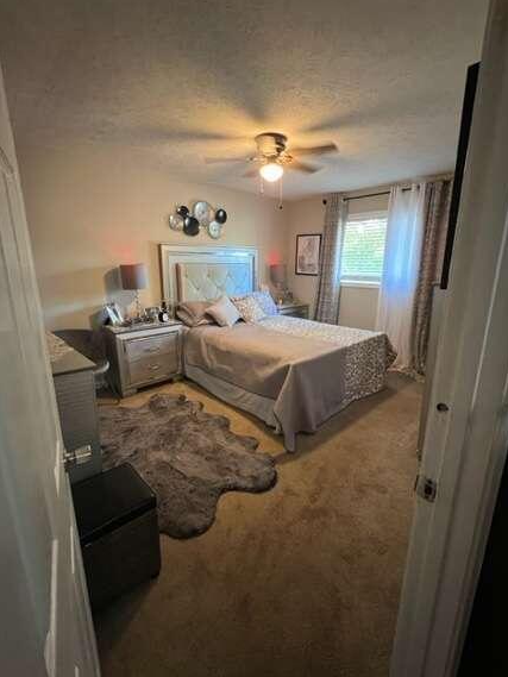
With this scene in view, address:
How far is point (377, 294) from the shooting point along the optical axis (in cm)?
418

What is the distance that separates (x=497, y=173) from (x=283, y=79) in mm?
1684

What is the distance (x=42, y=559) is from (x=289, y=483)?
175cm

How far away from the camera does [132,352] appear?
10.1ft

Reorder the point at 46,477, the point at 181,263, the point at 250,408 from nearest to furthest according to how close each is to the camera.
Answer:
the point at 46,477
the point at 250,408
the point at 181,263

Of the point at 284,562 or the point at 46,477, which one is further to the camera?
the point at 284,562

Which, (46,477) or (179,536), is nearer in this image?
(46,477)

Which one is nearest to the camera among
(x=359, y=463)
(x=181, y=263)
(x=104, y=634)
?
(x=104, y=634)

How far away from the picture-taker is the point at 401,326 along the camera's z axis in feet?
12.8

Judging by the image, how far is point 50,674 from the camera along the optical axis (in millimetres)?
386

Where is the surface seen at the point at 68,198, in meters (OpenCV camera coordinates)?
(-1.78, -1.36, 2.92)

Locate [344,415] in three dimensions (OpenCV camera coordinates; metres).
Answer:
(0.85, 0.72, 2.77)

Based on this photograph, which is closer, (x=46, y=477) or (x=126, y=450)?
(x=46, y=477)

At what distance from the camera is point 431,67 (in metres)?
1.49

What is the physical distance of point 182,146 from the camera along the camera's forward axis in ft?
8.77

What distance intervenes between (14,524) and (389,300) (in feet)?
14.0

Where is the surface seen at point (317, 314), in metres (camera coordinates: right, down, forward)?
(1.03, -0.39, 4.77)

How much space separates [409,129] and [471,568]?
2.69 m

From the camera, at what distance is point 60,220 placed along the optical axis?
115 inches

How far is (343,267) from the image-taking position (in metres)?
4.48

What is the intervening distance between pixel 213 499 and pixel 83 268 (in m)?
2.60

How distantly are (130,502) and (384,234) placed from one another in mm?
4100

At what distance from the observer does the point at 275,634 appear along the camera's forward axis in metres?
1.20
